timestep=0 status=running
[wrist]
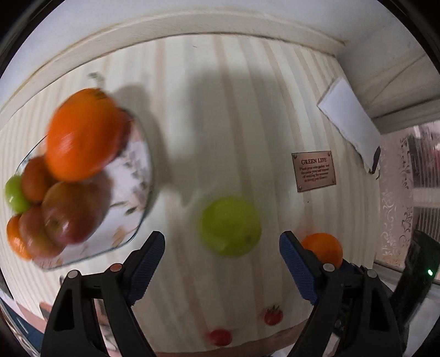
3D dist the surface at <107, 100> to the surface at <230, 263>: 8 inches
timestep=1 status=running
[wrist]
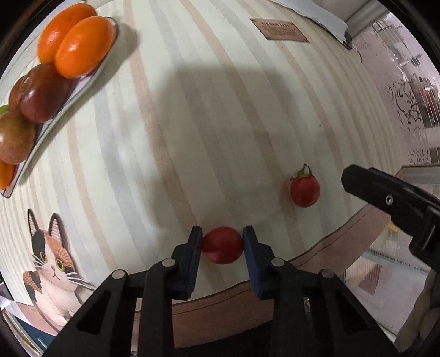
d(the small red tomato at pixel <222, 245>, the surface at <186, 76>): 5 inches
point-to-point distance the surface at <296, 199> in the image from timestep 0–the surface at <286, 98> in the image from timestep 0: 5 inches
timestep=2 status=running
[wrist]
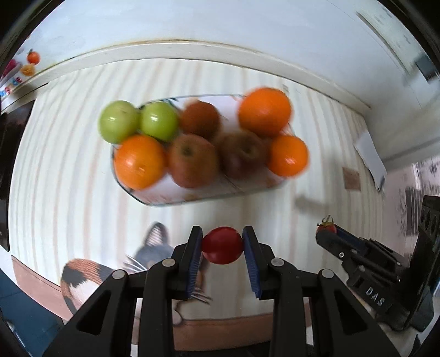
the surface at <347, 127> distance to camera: 14 inches
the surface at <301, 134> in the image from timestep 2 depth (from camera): 12 inches
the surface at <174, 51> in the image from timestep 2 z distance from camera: 10 inches
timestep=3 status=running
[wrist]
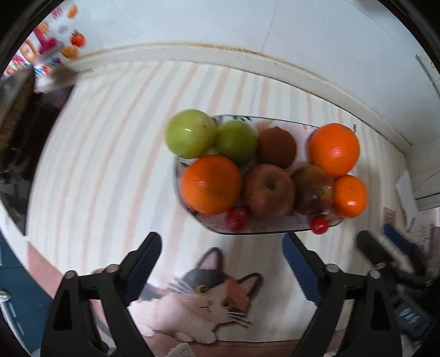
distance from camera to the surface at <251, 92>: 11 inches
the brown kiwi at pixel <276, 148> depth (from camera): 7 inches
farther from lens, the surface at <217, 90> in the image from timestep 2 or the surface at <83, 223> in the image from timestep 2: the surface at <217, 90> in the image from timestep 2
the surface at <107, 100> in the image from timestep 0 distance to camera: 4 inches
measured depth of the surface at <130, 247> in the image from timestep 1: 5 inches
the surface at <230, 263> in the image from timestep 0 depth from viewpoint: 7 inches
